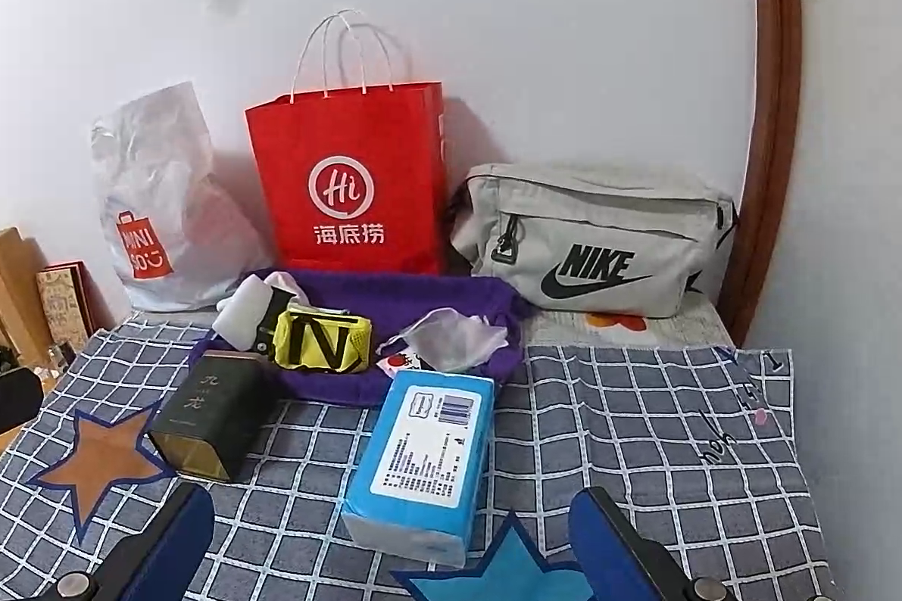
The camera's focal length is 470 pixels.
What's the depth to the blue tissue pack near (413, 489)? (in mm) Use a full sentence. Relative to the camera, the blue tissue pack near (413, 489) sits at a depth of 324 millimeters.
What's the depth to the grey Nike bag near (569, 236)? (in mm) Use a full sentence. Relative to the camera, the grey Nike bag near (569, 236) sits at a depth of 520 millimeters.
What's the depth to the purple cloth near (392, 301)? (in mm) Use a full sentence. Relative to the camera, the purple cloth near (392, 301) sits at a depth of 613 millimeters.
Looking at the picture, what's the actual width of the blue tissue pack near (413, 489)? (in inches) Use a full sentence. The real-world width of the blue tissue pack near (413, 489) is close to 3.5 inches.
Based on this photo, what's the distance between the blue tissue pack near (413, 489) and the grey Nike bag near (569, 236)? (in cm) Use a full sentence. Going straight from the blue tissue pack near (413, 489) to the grey Nike bag near (569, 236) covers 36.9 centimeters.
